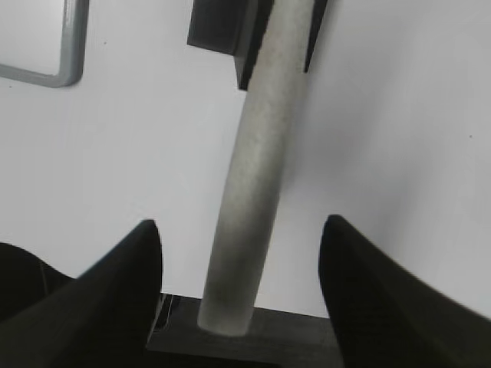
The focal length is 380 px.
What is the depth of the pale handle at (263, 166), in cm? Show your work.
Actual size ≈ 1.6 cm
Edges: (231, 159), (282, 171)
Size in the image = sqrt((282 - 231)^2 + (171 - 159)^2) = 52 px
Depth = focal length * actual size / size in the image = 380 * 1.6 / 52 = 11.7 cm
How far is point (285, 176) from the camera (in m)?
0.272
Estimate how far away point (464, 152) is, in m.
0.273
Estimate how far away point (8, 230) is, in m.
0.276
